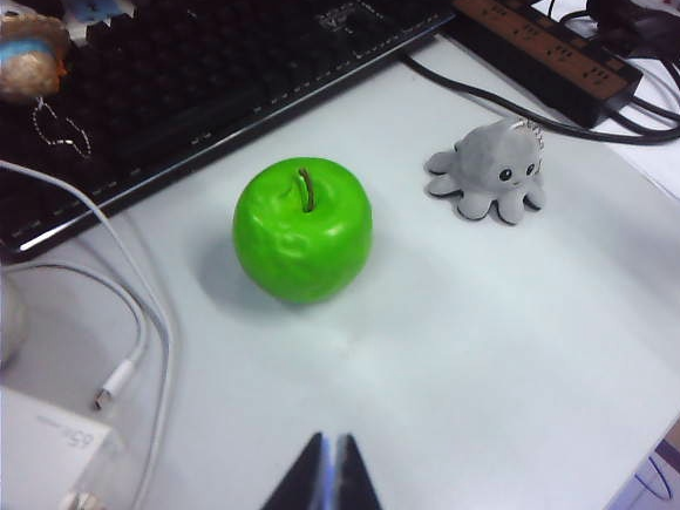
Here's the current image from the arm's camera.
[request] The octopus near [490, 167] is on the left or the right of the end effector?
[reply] right
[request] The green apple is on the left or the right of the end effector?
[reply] left
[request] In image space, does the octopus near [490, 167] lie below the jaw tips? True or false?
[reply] false
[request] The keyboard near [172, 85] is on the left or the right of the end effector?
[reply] left
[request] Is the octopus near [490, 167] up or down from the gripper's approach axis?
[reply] down
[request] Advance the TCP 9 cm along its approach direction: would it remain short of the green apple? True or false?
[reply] true
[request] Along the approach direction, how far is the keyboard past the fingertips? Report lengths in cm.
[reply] around 31.1 cm
